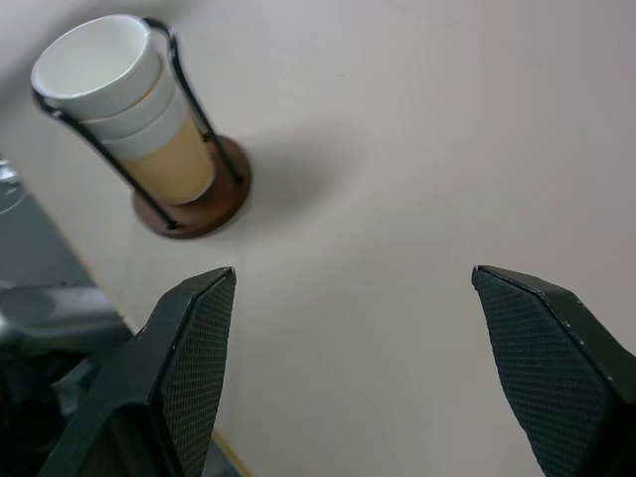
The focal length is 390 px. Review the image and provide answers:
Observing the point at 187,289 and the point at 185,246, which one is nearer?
the point at 187,289

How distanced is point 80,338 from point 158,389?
1.668 ft

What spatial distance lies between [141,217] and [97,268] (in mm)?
54

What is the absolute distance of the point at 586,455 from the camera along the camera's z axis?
0.063m

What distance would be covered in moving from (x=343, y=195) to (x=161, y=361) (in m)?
0.261

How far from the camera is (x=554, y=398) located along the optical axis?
70 mm

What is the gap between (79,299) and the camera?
50.3 cm

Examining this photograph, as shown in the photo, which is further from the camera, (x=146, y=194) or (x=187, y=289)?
(x=146, y=194)

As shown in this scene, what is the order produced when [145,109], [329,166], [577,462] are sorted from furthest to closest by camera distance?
1. [329,166]
2. [145,109]
3. [577,462]

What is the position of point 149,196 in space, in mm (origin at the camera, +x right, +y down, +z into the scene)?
(-116, -32, 277)

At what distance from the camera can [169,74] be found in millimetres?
238

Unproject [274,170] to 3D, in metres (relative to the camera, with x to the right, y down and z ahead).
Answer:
(-0.033, -0.060, 0.336)

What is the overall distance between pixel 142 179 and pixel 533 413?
0.877ft

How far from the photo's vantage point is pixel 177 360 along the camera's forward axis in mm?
63

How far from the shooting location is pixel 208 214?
31.6cm

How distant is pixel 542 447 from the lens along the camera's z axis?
0.074 m

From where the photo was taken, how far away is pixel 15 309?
0.451 meters

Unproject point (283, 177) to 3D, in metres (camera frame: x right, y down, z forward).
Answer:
(-0.025, -0.053, 0.331)

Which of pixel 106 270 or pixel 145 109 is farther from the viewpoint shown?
pixel 106 270

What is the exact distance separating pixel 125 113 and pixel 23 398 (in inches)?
13.33

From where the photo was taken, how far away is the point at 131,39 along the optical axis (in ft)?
0.713

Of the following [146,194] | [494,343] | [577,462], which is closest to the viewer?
[577,462]

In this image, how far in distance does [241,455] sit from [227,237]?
15.6 cm
